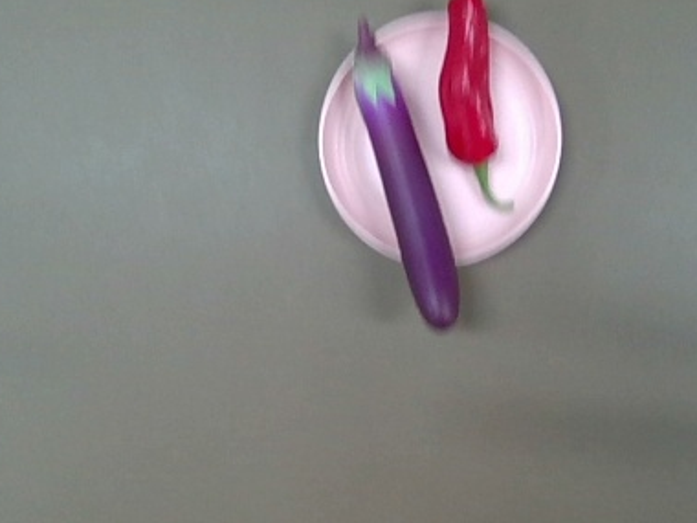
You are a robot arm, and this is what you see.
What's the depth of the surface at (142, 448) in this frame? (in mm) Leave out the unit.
654

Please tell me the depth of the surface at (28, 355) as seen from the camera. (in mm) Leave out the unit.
660

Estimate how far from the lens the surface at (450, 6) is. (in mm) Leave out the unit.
574

